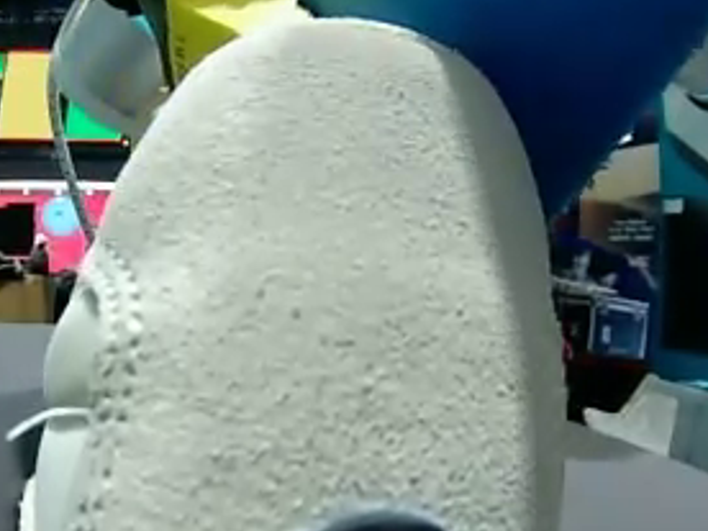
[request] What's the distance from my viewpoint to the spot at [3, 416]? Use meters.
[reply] I'd say 0.28 m.
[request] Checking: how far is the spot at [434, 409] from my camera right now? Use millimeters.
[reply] Close to 51 mm.
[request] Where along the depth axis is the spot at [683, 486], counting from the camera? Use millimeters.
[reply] I'd say 282 mm.
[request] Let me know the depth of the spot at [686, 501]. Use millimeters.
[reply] Approximately 255 mm.
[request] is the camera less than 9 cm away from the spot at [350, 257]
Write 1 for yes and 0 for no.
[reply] 1
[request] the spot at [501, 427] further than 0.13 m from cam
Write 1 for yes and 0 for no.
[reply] 0
